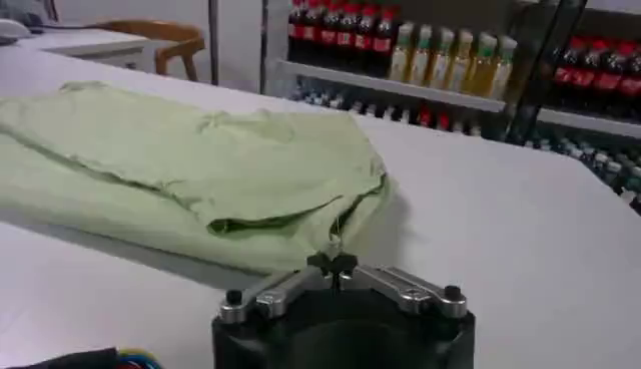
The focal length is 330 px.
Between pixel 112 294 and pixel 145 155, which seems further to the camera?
pixel 145 155

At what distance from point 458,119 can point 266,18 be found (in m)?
0.87

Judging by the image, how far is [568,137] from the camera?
134.6 cm

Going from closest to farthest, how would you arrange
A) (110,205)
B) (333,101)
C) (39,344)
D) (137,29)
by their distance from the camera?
(39,344) < (110,205) < (333,101) < (137,29)

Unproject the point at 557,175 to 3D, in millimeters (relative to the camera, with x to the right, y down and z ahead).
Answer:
(352, -23, 496)

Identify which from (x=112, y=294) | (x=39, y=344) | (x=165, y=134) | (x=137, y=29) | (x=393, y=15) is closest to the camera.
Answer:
(x=39, y=344)

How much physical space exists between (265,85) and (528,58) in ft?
3.09

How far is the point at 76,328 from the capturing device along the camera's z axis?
198 millimetres

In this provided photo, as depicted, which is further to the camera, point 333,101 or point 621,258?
point 333,101

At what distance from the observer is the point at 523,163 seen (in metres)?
0.52

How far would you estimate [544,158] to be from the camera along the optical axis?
54.9cm

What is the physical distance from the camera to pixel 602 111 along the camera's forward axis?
115.0 centimetres

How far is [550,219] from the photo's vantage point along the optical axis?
38.1 cm

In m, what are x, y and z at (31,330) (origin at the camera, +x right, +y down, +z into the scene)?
(-0.173, 0.082, 0.194)

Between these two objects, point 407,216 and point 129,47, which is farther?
point 129,47

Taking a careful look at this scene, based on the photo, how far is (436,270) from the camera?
28.2 cm

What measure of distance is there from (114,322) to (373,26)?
1278 millimetres

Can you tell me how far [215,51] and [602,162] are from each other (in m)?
2.02

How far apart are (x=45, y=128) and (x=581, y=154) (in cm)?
153.2

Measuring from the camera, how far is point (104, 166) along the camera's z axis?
0.35 meters

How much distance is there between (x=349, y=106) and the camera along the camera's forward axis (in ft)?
4.80

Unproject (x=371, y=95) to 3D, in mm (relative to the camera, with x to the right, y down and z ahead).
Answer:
(216, -441, 1535)

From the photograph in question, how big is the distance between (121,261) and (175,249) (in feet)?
0.13
